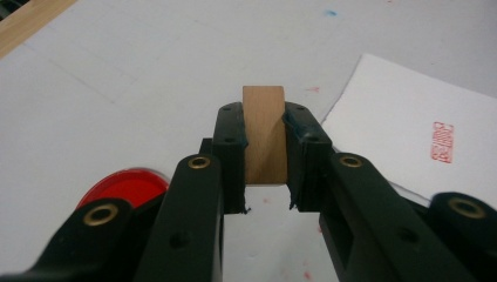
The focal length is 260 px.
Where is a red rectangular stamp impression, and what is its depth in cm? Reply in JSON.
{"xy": [442, 142], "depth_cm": 18.6}
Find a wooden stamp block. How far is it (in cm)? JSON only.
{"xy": [264, 134], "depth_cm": 10.2}
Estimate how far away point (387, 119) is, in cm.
19.8
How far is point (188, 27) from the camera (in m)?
0.264
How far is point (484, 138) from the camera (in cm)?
18.5
